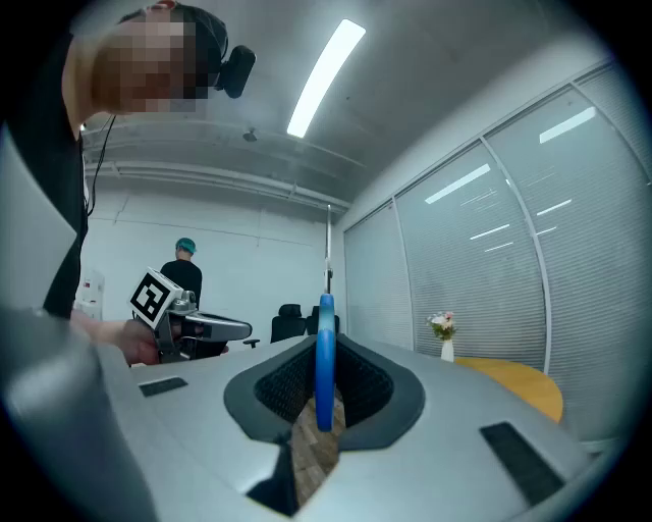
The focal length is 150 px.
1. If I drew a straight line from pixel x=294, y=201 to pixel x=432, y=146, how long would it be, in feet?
6.3
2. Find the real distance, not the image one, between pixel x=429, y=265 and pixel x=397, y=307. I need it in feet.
1.8
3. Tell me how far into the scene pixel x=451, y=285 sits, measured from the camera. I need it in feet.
3.4
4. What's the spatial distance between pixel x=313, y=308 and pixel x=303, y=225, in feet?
4.5
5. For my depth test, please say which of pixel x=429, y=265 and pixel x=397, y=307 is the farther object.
pixel x=397, y=307
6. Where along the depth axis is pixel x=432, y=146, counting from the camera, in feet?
3.9
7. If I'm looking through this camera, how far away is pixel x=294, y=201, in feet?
7.4
